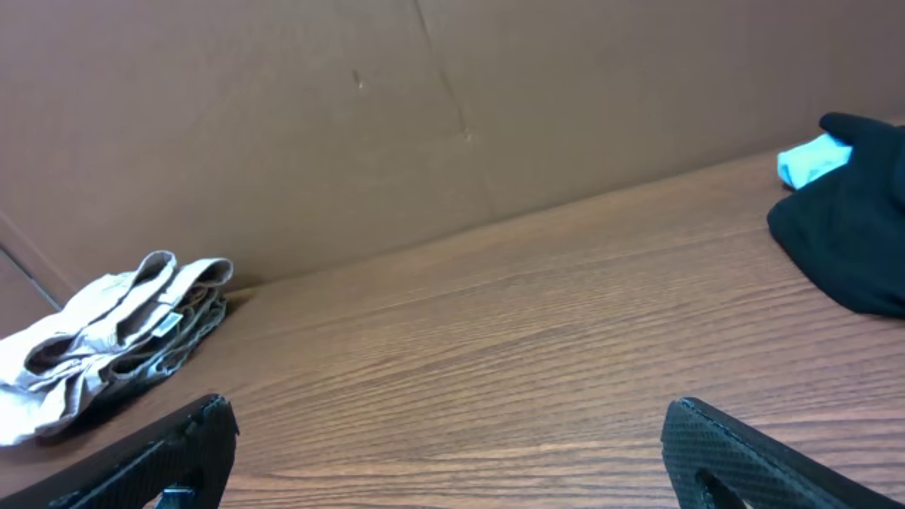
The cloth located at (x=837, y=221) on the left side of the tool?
No
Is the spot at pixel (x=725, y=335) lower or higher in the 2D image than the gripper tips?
Higher
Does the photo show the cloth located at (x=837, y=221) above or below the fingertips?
Above
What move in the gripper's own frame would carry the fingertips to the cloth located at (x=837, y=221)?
30.1 cm right, 5.3 cm down and 26.1 cm forward
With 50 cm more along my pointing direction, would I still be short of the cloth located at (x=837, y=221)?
No
